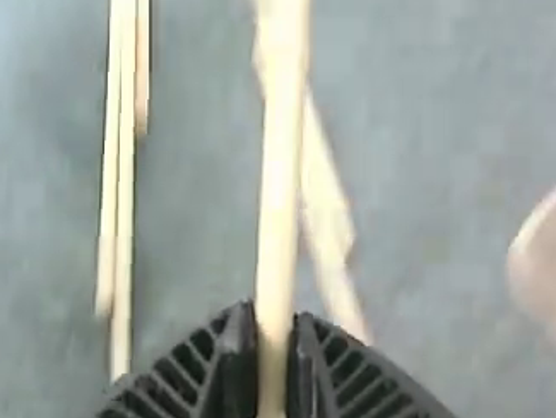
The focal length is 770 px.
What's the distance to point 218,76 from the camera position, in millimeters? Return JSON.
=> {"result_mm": 349}
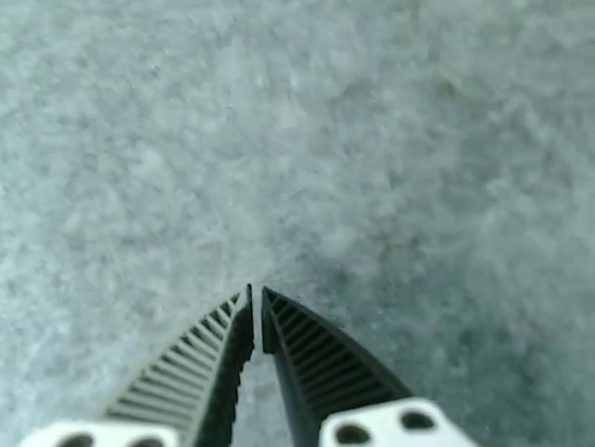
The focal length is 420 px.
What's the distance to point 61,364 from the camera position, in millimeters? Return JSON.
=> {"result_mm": 154}
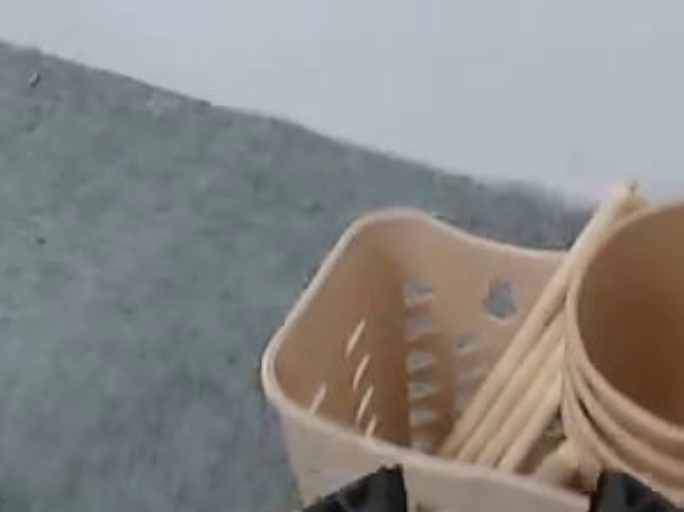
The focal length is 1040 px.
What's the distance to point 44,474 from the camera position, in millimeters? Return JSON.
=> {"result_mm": 430}
